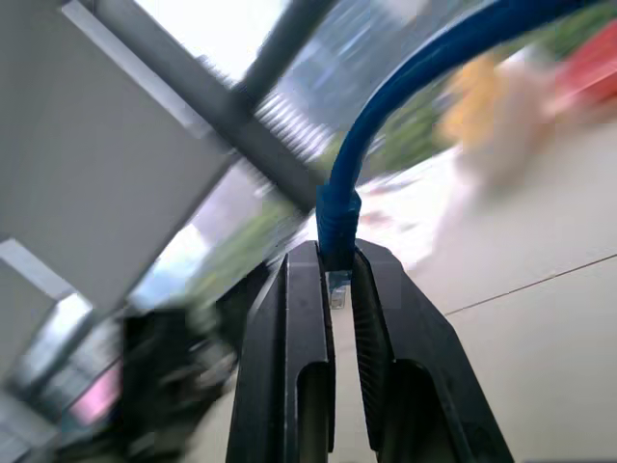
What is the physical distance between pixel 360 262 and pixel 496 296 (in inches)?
11.96

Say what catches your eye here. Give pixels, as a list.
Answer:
- blue Ethernet cable (339, 217)

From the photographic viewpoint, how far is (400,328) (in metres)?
0.065

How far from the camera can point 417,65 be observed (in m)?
0.065

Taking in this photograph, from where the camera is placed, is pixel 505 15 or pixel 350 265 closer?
pixel 505 15

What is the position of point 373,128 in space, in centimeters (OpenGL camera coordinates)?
(1.4, 2.0, -7.3)

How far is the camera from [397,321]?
6.6 cm

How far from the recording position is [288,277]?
0.259 feet

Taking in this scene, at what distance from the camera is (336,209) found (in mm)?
86

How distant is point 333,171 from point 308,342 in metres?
0.039

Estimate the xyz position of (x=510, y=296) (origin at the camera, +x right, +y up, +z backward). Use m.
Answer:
(0.179, -0.056, -0.325)

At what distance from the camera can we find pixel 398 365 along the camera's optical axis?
0.061 m

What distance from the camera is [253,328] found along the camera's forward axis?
7.0 cm

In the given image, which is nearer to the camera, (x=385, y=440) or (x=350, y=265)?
(x=385, y=440)

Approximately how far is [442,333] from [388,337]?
11 mm

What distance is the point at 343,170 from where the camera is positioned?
0.268 feet
